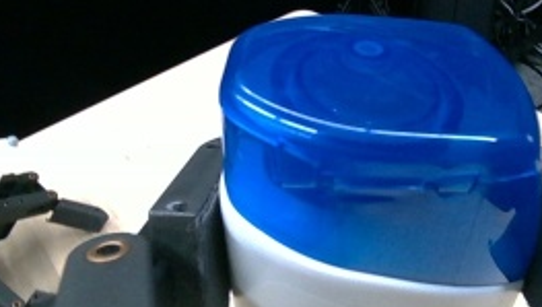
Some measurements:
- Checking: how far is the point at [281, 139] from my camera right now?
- Depth: 6.3 centimetres.
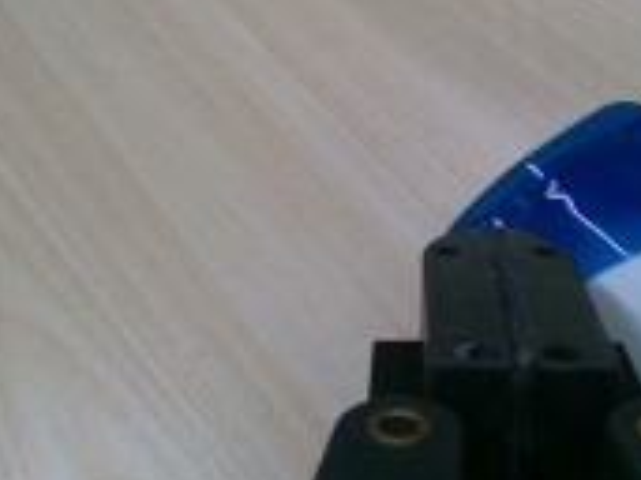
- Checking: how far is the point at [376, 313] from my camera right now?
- Depth: 15.0 centimetres.
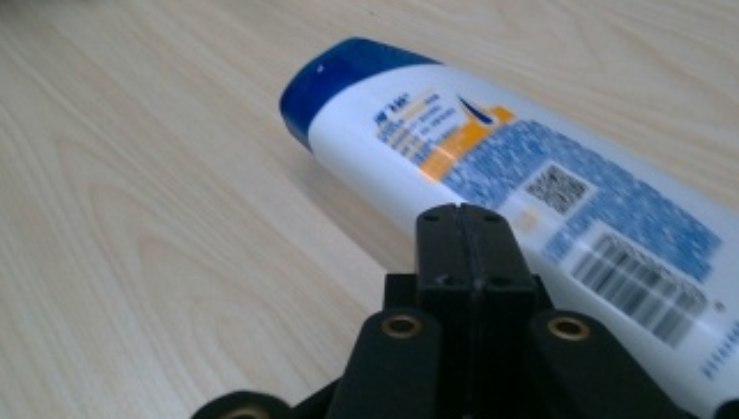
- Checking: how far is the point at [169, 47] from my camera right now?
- Depth: 25.9 centimetres.
